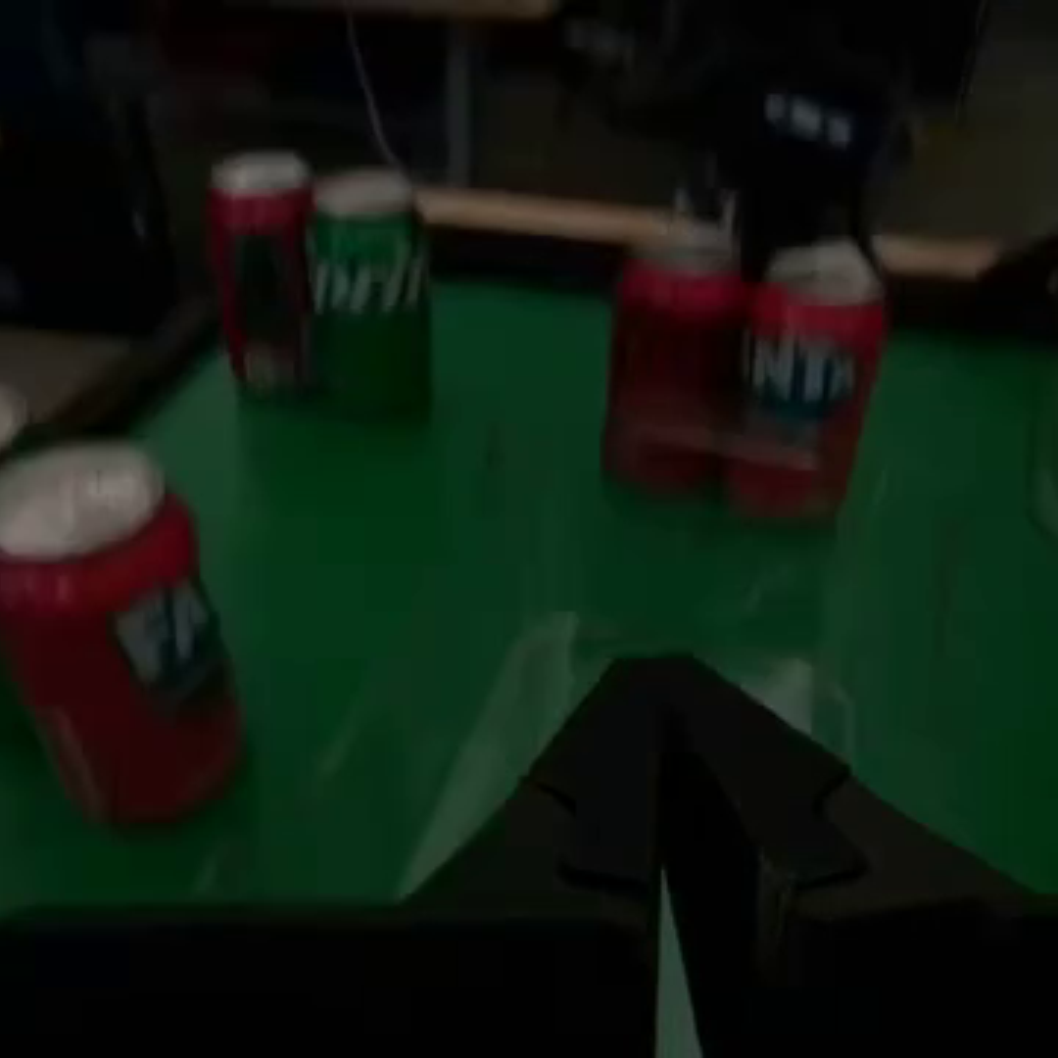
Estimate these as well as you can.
[request] Scanning sideways across the image, starting from which edge, right or left, would the red soda can at pixel (818,312) turn up later?
A: left
B: right
[reply] A
[request] After a quarter turn clockwise, is the green soda can at pixel (365,236) above or below the red soda can at pixel (818,312)?
A: below
B: above
[reply] B
[request] Which way, left or right, should the green soda can at pixel (365,236) be pushed, as seen from the camera, to bring it to the middle of the picture?
A: right
B: left
[reply] A
